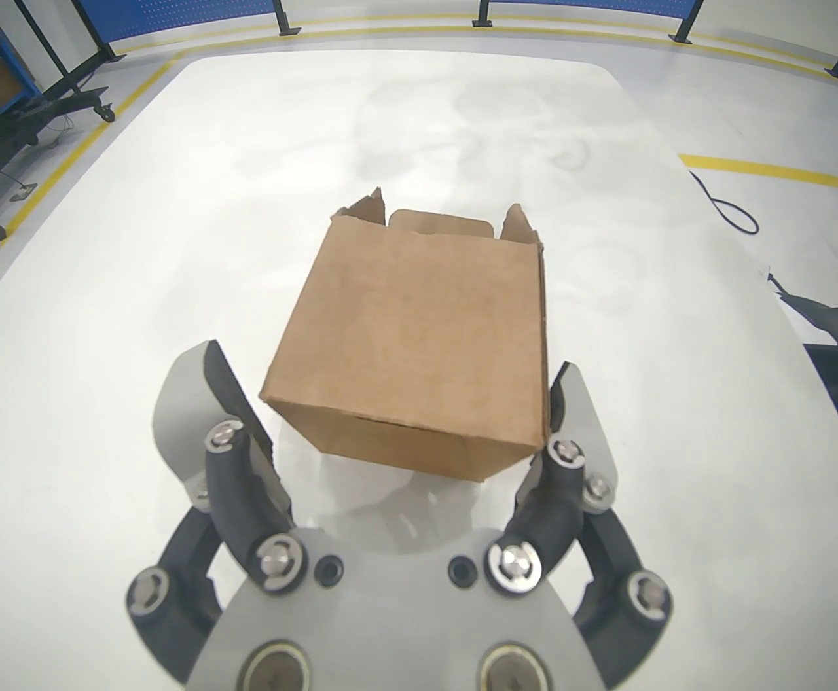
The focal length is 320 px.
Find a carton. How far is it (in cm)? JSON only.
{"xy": [420, 340], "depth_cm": 10.0}
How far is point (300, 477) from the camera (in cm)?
15.7
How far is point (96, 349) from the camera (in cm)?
19.1
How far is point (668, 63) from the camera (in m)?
1.805
